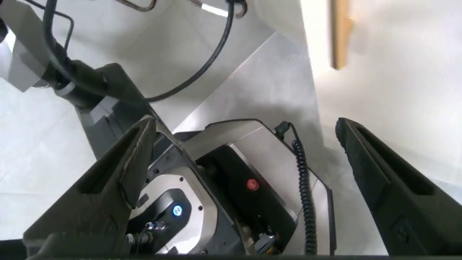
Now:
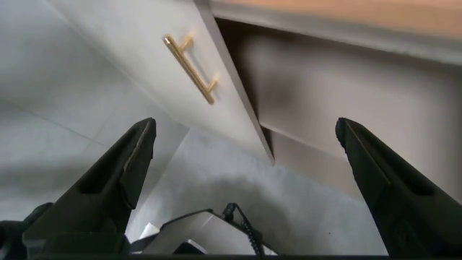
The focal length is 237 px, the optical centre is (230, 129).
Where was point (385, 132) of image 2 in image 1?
out of view
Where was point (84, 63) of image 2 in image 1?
out of view
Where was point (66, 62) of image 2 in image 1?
out of view
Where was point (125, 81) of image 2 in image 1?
out of view
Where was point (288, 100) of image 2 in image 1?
out of view
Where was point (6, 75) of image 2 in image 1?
out of view
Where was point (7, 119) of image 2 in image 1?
out of view
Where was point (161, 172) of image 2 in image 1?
[229, 73]
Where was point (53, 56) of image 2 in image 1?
out of view
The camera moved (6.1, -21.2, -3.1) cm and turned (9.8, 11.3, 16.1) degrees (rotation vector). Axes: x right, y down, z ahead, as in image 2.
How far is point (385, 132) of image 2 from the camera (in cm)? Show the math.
Match in image 1: out of view, so can't triangulate
Depth ~ 45.0 cm
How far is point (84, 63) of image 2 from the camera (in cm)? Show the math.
Match in image 1: out of view, so can't triangulate
Depth ~ 58.0 cm
